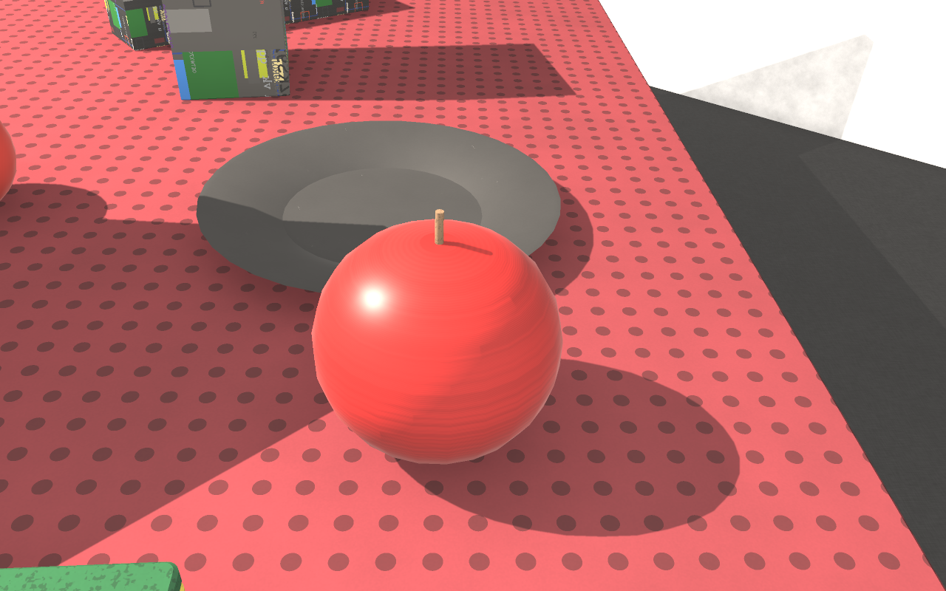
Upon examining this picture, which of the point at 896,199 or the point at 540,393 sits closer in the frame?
the point at 540,393

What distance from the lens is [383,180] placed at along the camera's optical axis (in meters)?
0.39

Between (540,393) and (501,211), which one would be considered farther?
(501,211)

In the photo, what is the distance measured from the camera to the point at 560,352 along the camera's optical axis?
232mm

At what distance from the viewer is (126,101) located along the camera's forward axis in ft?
1.55

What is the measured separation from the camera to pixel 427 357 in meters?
0.20

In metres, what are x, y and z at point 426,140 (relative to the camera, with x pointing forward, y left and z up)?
(0.415, 0.025, 0.084)

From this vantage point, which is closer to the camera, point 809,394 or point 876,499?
point 876,499

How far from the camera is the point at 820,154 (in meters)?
2.07

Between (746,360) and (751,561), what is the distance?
0.09 m

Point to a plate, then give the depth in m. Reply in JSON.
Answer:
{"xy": [365, 191], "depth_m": 0.382}

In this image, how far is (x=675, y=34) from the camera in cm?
232.1

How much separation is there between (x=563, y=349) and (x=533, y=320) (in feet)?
0.27

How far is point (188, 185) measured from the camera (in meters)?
0.39

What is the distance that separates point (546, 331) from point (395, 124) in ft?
0.79

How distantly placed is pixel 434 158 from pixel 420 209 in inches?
1.89

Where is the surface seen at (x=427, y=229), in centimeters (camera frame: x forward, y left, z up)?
(22.6, 1.3, 2.0)

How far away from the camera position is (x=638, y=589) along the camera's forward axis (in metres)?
0.21
